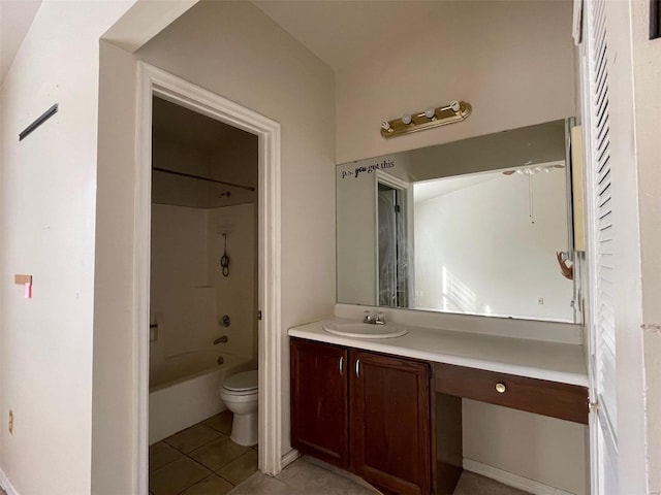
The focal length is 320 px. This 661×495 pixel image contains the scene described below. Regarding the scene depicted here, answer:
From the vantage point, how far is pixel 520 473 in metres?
1.80

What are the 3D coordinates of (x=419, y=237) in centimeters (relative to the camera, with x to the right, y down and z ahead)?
(61, -7, 218)

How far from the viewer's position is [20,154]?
6.18ft

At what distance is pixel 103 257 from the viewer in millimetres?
1205

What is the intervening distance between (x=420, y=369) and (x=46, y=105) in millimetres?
2245

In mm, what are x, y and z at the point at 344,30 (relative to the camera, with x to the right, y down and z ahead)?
(94, -1464, 2148)

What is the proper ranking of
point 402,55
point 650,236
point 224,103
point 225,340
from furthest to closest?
point 225,340
point 402,55
point 224,103
point 650,236

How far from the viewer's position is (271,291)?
6.53 ft

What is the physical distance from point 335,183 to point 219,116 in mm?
1058

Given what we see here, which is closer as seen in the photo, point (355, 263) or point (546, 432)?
point (546, 432)

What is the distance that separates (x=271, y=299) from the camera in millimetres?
1989

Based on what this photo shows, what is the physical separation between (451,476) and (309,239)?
64.3 inches

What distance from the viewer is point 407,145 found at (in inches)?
88.0

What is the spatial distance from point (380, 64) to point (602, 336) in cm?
227

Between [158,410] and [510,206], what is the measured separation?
278 cm

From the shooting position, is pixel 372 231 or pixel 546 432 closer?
pixel 546 432

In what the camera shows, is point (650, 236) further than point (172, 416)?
No

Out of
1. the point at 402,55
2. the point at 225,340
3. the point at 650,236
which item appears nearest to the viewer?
the point at 650,236

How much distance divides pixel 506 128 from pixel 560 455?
1.82 meters

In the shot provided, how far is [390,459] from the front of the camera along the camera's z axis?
5.35 ft

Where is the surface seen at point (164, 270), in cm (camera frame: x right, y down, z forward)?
(-174, 24, 335)

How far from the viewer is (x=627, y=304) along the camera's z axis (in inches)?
14.9

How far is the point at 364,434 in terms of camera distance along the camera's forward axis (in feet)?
5.68
